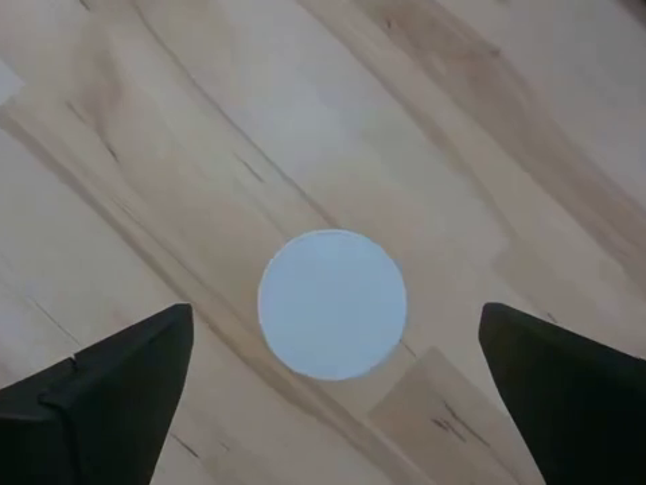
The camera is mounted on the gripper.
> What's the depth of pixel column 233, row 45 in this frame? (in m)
0.199 meters
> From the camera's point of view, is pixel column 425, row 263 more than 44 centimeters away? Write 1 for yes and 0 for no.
0
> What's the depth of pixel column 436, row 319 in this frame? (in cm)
20.5 centimeters
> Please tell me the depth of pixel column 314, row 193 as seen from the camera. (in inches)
7.9 inches
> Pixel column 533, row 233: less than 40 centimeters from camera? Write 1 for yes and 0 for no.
1
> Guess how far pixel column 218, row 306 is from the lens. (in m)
0.197 meters
